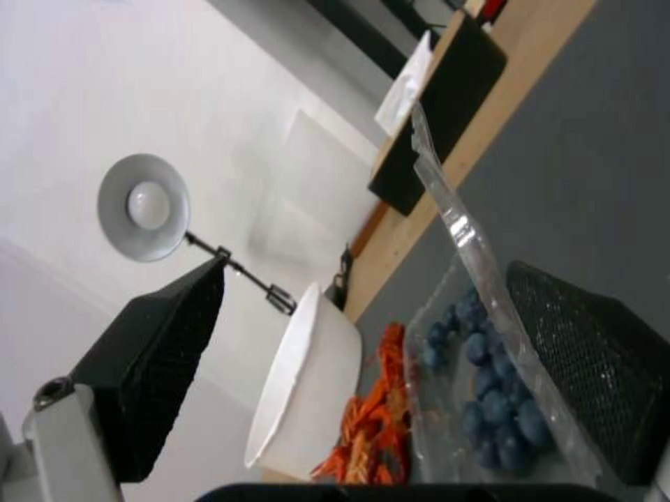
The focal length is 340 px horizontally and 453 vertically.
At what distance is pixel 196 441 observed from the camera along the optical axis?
1137mm

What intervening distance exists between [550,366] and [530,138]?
291 mm

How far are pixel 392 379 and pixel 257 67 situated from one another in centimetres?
53.6

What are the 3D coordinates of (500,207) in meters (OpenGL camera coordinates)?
(0.162, 0.033, -0.333)

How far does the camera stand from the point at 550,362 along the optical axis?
9.6 cm

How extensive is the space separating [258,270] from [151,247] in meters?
0.416

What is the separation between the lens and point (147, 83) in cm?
72.6

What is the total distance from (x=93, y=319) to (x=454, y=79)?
47.91 inches

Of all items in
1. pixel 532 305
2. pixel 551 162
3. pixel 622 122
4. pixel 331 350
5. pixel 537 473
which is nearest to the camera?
pixel 532 305

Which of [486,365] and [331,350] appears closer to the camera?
[486,365]

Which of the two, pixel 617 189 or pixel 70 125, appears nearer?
pixel 617 189

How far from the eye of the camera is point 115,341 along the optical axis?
7.7 centimetres

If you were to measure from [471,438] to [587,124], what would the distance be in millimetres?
206

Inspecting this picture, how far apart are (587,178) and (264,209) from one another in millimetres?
690

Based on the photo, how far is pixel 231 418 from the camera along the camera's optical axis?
1232mm

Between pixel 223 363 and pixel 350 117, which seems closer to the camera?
pixel 350 117

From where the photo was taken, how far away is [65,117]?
804 millimetres

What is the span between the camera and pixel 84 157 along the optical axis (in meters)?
0.851

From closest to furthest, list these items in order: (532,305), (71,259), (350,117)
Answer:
(532,305), (350,117), (71,259)

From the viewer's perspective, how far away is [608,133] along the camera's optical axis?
245 millimetres

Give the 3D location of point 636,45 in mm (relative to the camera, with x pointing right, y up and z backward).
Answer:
(228, 117, -256)

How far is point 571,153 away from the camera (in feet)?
0.888

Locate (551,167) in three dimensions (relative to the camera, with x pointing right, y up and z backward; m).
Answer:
(0.183, 0.054, -0.287)
